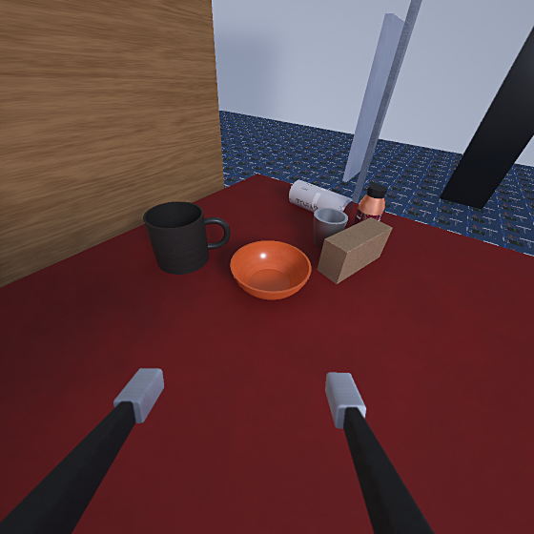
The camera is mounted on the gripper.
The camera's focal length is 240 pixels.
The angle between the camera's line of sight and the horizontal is 41°.
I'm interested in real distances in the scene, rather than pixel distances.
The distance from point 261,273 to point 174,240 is 13.0 centimetres.
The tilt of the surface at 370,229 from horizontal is 0°.
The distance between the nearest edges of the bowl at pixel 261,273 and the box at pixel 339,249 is 2.8 centimetres.
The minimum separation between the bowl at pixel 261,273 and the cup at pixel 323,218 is 6.7 centimetres.
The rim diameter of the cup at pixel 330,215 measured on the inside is 4.7 centimetres.
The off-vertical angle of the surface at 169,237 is 0°.
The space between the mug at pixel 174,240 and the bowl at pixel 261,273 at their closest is 3.5 centimetres.
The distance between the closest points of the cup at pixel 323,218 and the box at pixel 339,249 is 1.5 centimetres.
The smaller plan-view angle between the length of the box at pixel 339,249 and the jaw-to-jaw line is 39°.
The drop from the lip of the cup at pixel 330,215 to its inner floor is 5.4 centimetres.
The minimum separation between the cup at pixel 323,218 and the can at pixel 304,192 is 4.2 centimetres.
